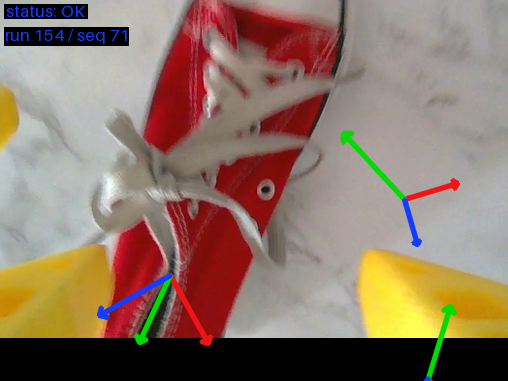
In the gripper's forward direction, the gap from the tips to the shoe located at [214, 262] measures 0.057 m.
